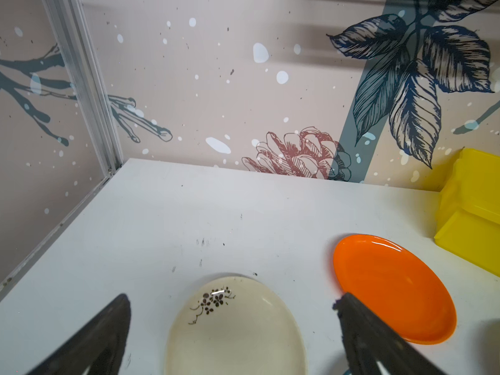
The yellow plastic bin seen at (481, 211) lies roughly 42cm from the fingertips.
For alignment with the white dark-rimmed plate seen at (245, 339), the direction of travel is right.
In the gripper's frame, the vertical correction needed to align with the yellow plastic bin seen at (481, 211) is 9cm down.
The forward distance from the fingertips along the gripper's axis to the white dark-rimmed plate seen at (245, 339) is 8cm.
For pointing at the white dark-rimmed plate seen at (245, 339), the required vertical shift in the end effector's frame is down.
